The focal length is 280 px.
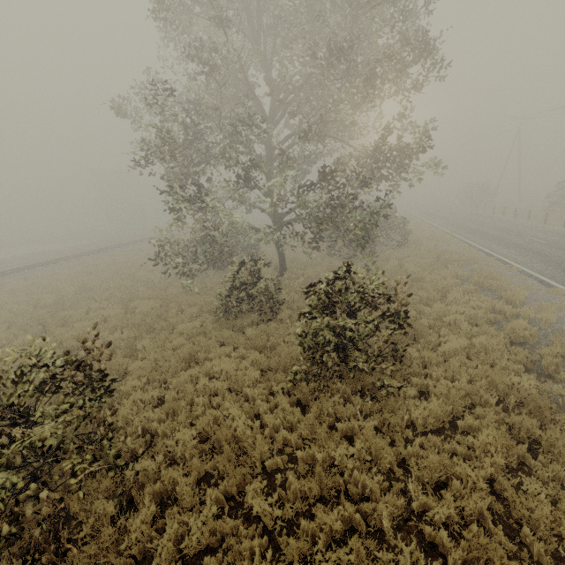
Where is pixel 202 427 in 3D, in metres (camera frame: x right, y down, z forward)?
(-1.89, 3.44, 6.70)

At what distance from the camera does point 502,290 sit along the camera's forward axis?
11469 millimetres

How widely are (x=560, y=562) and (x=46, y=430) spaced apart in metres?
7.22

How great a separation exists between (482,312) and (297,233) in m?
7.55

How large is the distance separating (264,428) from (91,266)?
24614 millimetres

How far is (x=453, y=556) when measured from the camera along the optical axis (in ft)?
12.1

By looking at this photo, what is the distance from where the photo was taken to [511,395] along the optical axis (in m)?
6.48

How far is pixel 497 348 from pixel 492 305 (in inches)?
126

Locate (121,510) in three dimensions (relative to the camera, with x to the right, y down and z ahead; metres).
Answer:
(-2.61, 3.70, 4.58)

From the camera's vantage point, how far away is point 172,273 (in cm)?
2036

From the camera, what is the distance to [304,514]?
4.69m

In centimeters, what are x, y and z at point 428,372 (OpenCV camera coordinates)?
(388, 238, 751)

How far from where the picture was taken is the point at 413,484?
450 centimetres

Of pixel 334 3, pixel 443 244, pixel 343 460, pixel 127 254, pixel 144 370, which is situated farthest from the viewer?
pixel 127 254

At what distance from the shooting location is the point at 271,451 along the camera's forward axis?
5.84 m

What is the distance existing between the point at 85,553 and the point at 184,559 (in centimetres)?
149

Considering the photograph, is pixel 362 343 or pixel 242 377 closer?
pixel 362 343

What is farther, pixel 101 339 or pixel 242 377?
pixel 101 339

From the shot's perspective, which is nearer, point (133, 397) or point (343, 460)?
point (343, 460)

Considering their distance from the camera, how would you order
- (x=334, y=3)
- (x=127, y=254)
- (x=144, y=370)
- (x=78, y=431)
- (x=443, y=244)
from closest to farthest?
(x=78, y=431)
(x=144, y=370)
(x=334, y=3)
(x=443, y=244)
(x=127, y=254)

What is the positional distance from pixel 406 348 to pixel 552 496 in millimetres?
3791

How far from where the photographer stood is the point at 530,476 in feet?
16.1
